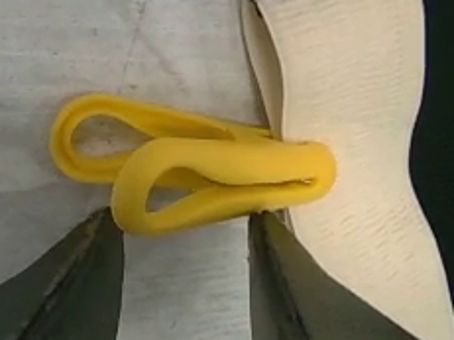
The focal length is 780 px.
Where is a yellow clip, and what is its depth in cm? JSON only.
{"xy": [238, 171], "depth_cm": 15.2}
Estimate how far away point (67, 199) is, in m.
0.151
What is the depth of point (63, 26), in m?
0.142
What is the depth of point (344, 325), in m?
0.089
